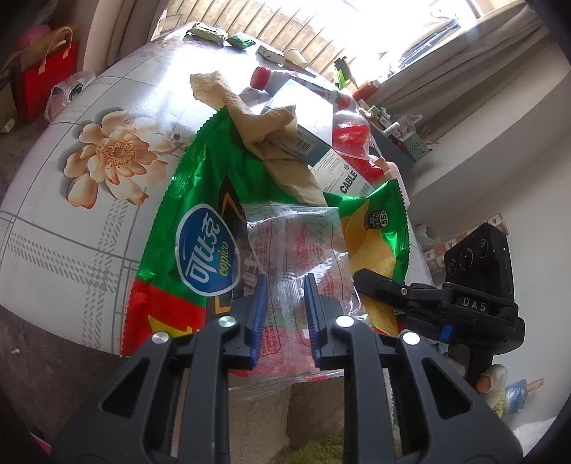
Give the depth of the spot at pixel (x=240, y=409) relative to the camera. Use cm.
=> Depth: 12.5 centimeters.
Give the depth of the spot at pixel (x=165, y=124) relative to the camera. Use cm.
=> Depth: 17.5 centimeters.
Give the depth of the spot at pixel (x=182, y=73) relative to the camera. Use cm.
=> Depth: 22.8 centimeters.
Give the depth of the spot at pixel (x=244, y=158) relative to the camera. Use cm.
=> Depth: 17.3 centimeters.
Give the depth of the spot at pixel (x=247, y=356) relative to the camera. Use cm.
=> Depth: 6.3 centimeters.
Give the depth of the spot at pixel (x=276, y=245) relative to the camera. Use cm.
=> Depth: 13.8 centimeters.
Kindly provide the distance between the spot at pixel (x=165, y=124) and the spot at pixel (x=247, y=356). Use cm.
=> approx 21.3 centimeters
